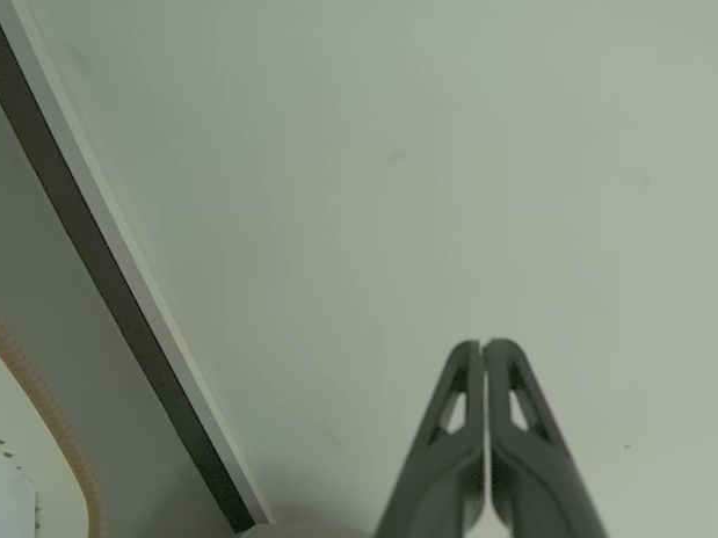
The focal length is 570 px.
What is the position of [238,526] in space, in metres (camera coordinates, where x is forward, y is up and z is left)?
(0.893, -0.401, 0.185)

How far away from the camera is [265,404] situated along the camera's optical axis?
767 mm

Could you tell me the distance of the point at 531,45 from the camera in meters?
0.484

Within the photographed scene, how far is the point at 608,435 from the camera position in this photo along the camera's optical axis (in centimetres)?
66.3

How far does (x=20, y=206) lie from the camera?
2.120 feet

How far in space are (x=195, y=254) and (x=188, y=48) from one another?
0.218 m

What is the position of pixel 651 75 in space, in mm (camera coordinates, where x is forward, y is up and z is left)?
(469, 172, -255)

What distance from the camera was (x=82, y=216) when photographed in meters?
0.679

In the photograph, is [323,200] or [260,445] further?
[260,445]

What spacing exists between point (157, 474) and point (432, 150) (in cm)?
55.7

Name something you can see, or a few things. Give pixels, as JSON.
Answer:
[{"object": "dark band", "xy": [49, 161]}]

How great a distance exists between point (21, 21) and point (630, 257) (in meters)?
0.619

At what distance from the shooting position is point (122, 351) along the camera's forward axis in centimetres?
75.1

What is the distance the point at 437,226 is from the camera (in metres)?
0.587

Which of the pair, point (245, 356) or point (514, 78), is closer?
point (514, 78)

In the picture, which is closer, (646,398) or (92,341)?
(646,398)

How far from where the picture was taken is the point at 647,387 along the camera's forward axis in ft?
2.027

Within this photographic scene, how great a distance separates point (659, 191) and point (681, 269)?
0.092 metres
